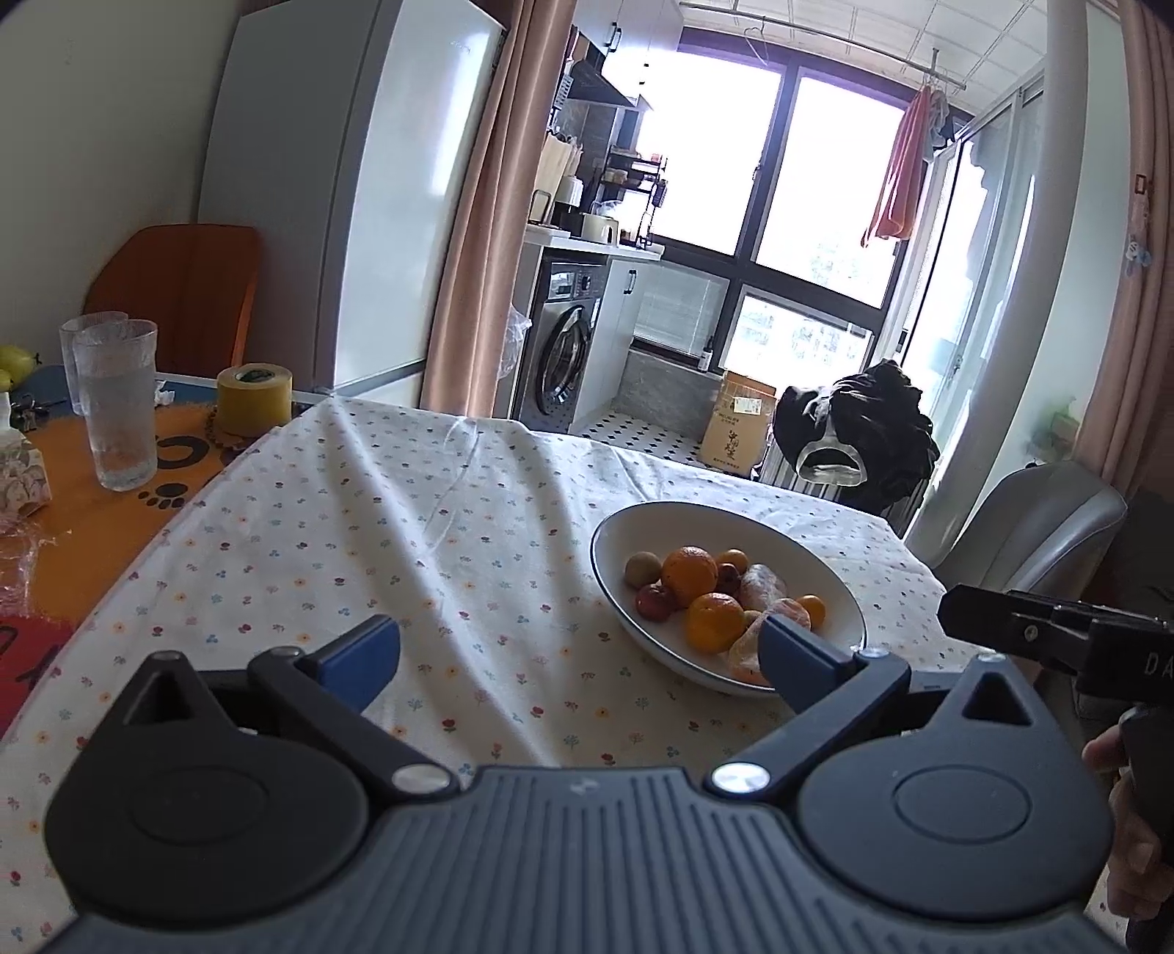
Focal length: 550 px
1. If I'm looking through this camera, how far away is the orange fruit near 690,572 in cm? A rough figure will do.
Depth: 36cm.
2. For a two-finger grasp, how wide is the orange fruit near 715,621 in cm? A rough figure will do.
Something like 4cm.
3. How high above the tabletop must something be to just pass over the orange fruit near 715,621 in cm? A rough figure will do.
It reaches 4cm.
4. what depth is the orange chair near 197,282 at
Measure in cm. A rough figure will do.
Approximately 84cm.
